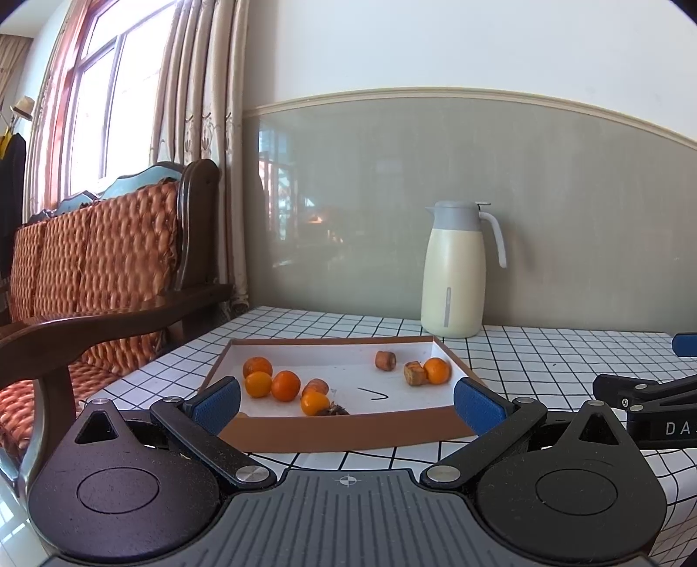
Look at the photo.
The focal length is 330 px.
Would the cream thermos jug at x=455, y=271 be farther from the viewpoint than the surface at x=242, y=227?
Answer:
no
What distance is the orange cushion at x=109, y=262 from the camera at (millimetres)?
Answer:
Roughly 764 mm.
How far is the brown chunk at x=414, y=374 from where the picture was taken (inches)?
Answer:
Somewhere near 17.1 in.
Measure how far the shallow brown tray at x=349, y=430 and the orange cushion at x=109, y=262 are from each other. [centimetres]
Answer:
That's roughly 87.0 cm.
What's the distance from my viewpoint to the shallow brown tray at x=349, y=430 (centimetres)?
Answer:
30.4 cm, roughly.
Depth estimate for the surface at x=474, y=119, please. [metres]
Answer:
The camera is 0.642 m from the surface at x=474, y=119.
